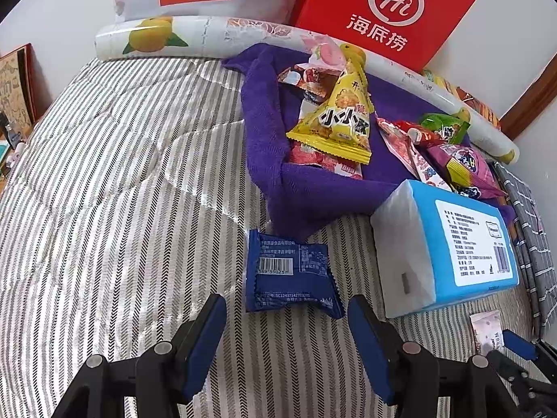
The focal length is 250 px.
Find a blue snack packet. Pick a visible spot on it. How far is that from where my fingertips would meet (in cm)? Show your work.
Where the fingertips would meet: at (286, 300), depth ~ 13.1 cm
Blue snack packet: at (289, 272), depth ~ 14.9 cm
Ahead = object depth - fingertip depth = 14.9 - 13.1 = 1.8 cm
Right of the fingertips ~ 0.1 cm
Down from the fingertips ~ -1.2 cm
Total distance = sqrt(ahead**2 + right**2 + down**2) = sqrt(1.8**2 + 0.1**2 + (-1.2)**2) = 2.2 cm
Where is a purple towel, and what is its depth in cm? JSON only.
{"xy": [267, 148], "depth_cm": 14.9}
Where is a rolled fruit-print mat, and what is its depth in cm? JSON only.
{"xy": [210, 33], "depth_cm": 20.6}
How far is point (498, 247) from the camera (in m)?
0.167
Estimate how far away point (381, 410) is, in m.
0.139
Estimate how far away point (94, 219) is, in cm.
13.7
